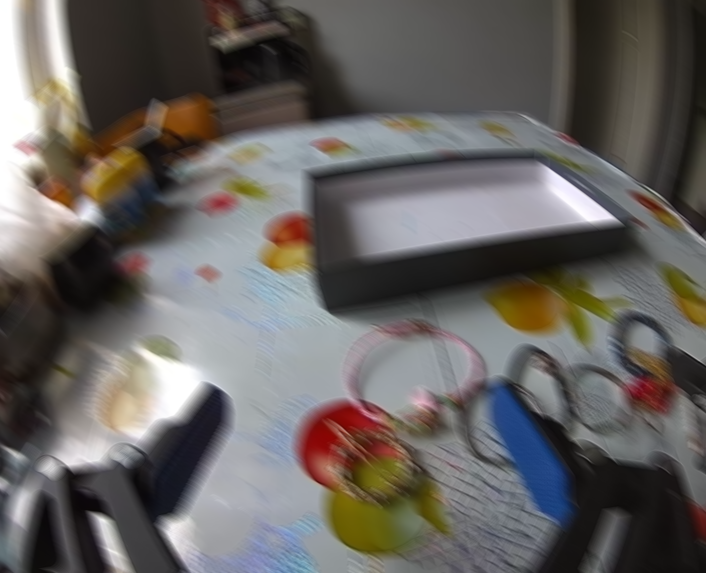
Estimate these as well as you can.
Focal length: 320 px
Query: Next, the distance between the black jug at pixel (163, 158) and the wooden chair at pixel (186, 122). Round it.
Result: 26cm.
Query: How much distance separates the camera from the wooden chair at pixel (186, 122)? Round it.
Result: 65cm.
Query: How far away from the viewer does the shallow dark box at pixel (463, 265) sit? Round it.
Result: 21cm.
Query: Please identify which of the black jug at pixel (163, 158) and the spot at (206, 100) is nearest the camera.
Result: The black jug at pixel (163, 158).
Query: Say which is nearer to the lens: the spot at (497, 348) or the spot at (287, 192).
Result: The spot at (497, 348).
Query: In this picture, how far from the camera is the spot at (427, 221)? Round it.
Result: 30cm.
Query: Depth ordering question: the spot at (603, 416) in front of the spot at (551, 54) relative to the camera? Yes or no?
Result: Yes.
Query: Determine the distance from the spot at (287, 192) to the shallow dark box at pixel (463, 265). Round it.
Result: 26cm.
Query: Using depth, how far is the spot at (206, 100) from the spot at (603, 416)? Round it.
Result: 88cm.
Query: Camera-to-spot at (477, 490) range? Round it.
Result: 12cm.
